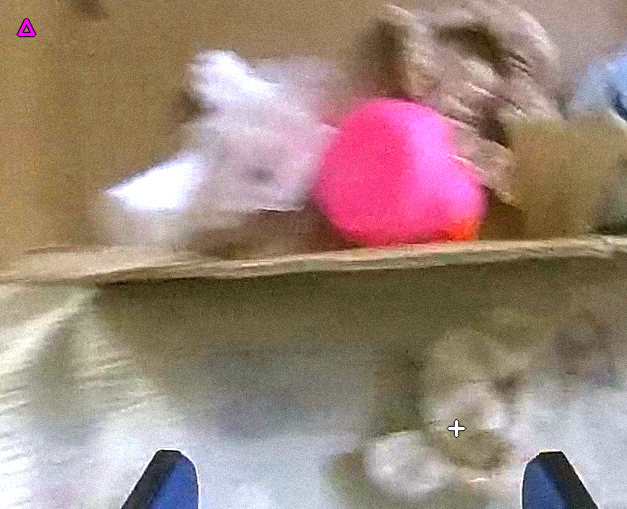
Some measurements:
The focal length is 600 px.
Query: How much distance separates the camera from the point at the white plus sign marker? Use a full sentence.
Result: The camera sees the point at the white plus sign marker at a depth of 16.5 cm.
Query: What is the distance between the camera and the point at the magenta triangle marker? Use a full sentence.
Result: The camera is separated from the point at the magenta triangle marker by 13.4 cm.
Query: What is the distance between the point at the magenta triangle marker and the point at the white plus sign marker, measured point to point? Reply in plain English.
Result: Straight-line distance, the point at the magenta triangle marker to the point at the white plus sign marker: 16.1 cm.
